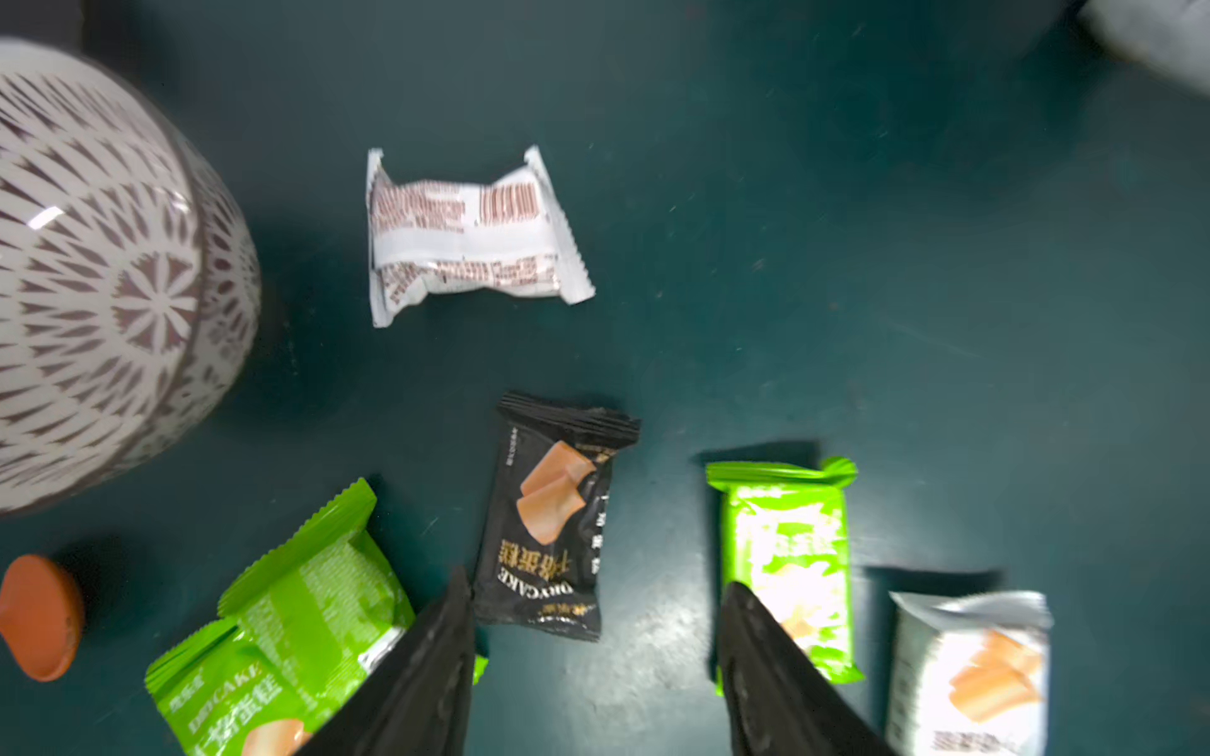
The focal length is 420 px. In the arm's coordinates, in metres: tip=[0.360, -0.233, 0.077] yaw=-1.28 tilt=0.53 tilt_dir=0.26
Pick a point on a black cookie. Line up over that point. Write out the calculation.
Black cookie: pixel (553, 517)
Going straight down, the gripper lands at: (596, 525)
Error right in the picture ≈ -0.015 m
Error up in the picture ≈ 0.005 m
Picture right, in the arm's axes = (cos(yaw), sin(yaw)) = (cos(-1.28), sin(-1.28)) = (0.287, -0.958)
Picture up, in the arm's axes = (-sin(yaw), cos(yaw)) = (0.958, 0.287)
Move = error right × picture right + error up × picture up = -0.015 × (0.287, -0.958) + 0.005 × (0.958, 0.287) = (0.000, 0.016) m
Goal = tip + move = (0.360, -0.233) + (0.000, 0.016) = (0.360, -0.217) m
Length of the move = √(0.000² + 0.016²) = 0.016 m
Lined up before the move (within 0.02 m)? 0.016 < 0.02, so yes
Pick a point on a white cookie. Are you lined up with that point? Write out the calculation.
White cookie: pixel (465, 235)
Going straight down, the gripper lands at: (596, 525)
Error right in the picture ≈ -0.045 m
Error up in the picture ≈ 0.095 m
Picture right, in the arm's axes = (cos(yaw), sin(yaw)) = (cos(-1.28), sin(-1.28)) = (0.287, -0.958)
Picture up, in the arm's axes = (-sin(yaw), cos(yaw)) = (0.958, 0.287)
Move = error right × picture right + error up × picture up = -0.045 × (0.287, -0.958) + 0.095 × (0.958, 0.287) = (0.078, 0.070) m
Goal = tip + move = (0.360, -0.233) + (0.078, 0.070) = (0.438, -0.163) m
Length of the move = √(0.078² + 0.070²) = 0.105 m
Lined up (within 0.02 m)? 0.105 ≥ 0.02, so no
